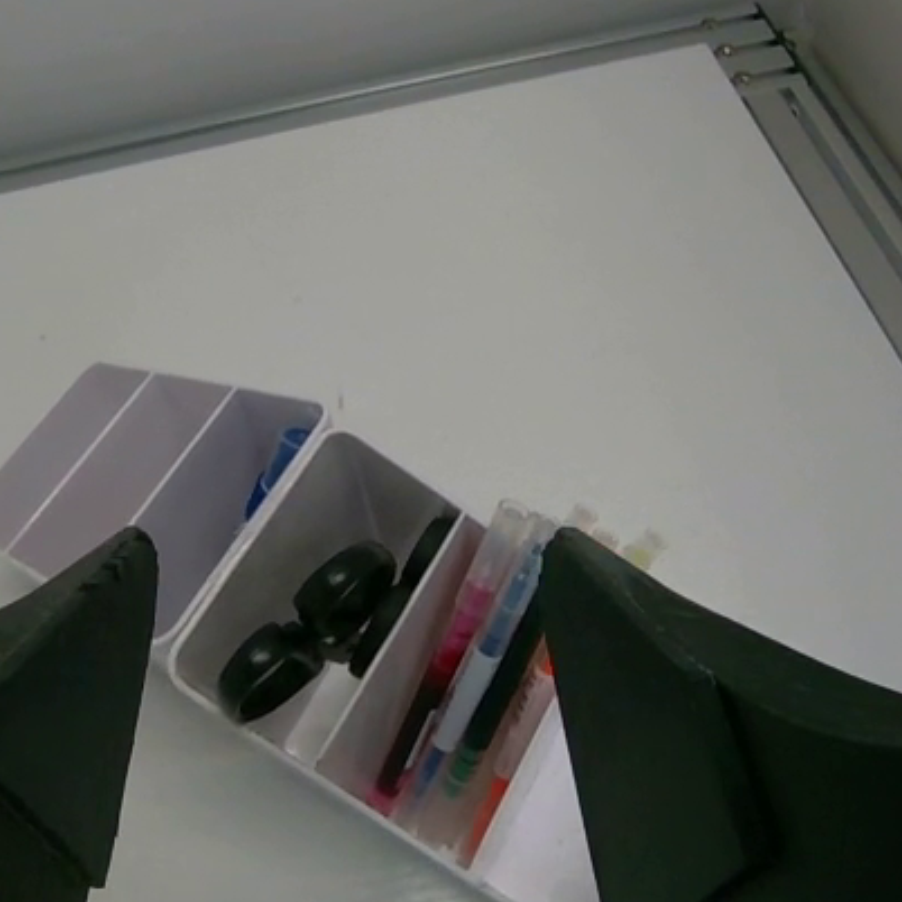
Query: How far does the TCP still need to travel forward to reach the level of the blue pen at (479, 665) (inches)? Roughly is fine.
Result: 2 inches.
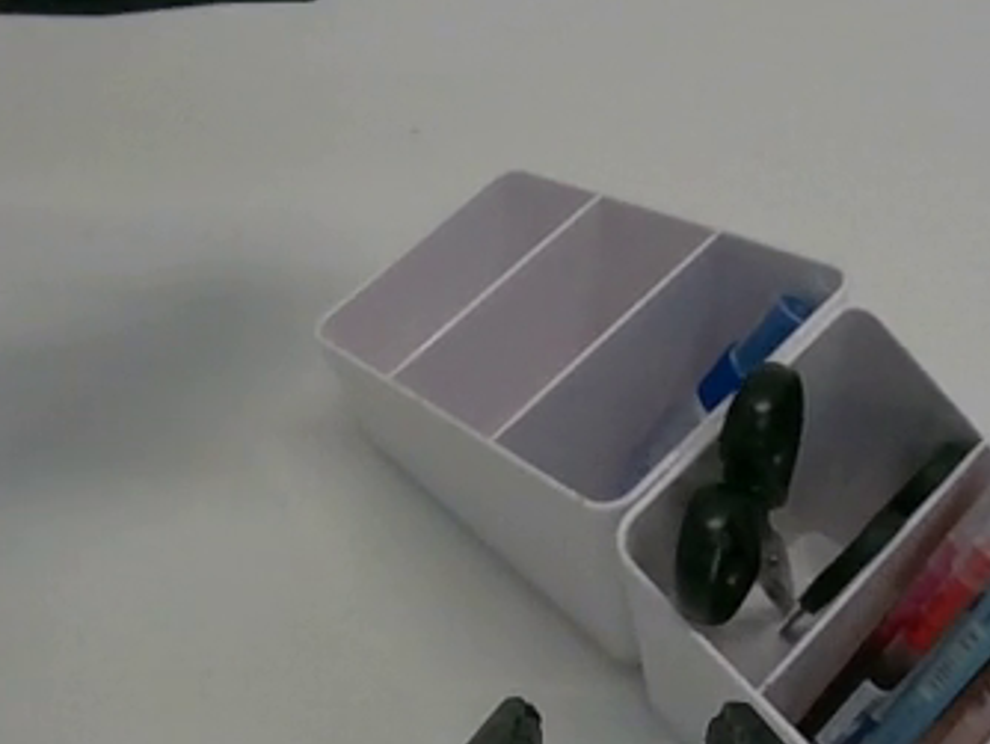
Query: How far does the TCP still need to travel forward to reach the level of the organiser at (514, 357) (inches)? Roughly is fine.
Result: 9 inches.
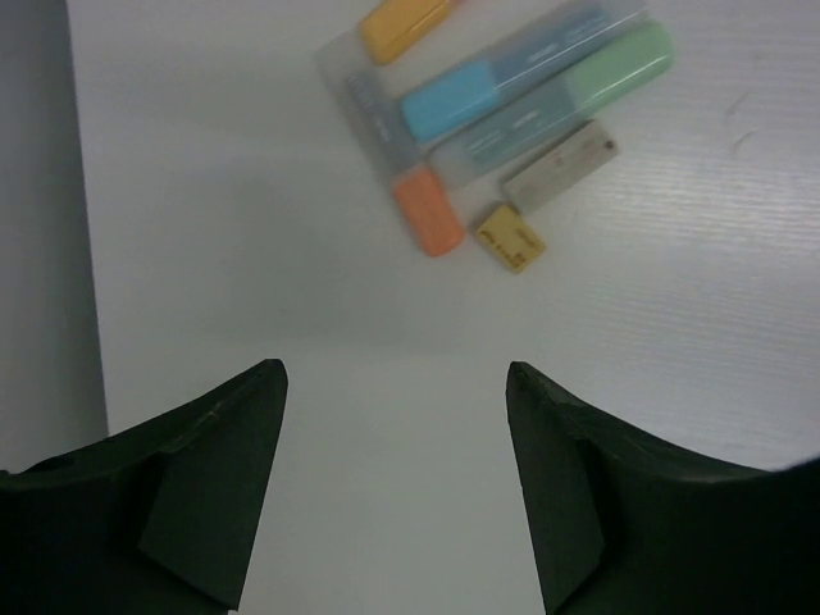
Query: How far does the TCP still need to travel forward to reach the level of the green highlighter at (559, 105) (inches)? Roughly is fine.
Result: 5 inches.
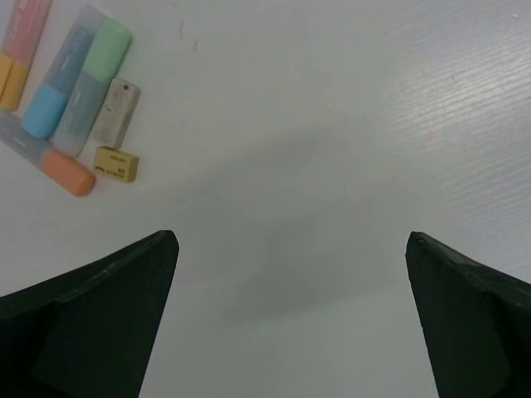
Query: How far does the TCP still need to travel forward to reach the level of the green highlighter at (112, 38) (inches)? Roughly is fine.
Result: 8 inches.
